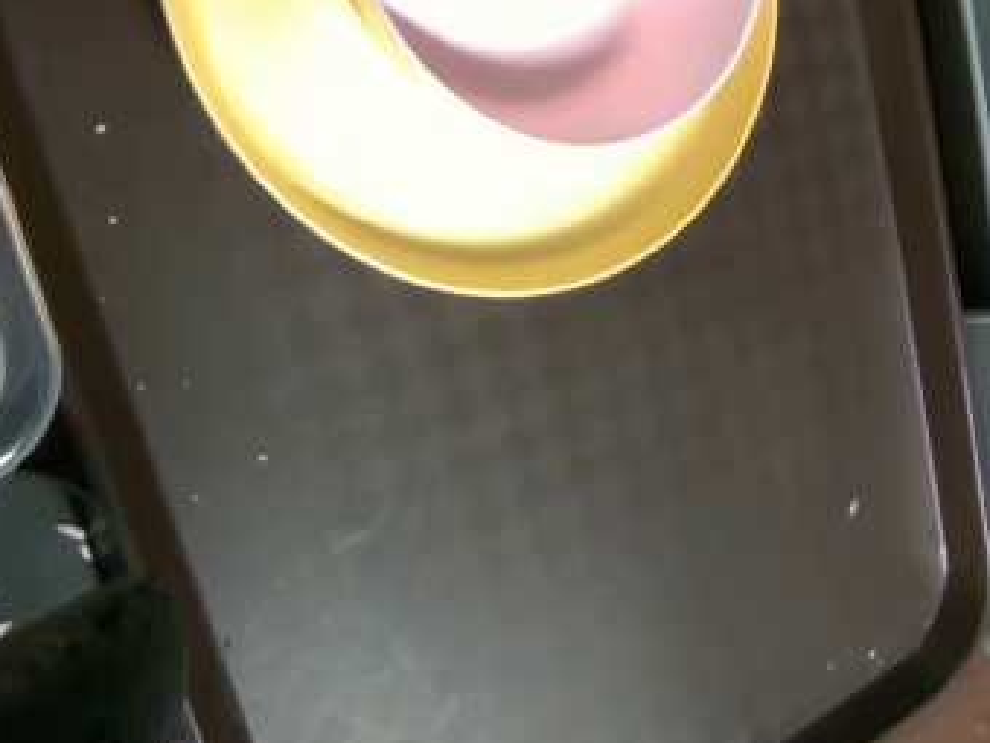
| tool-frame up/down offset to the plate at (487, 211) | down: 3.2 cm |
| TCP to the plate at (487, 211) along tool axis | 19.4 cm |
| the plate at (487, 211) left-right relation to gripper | left |
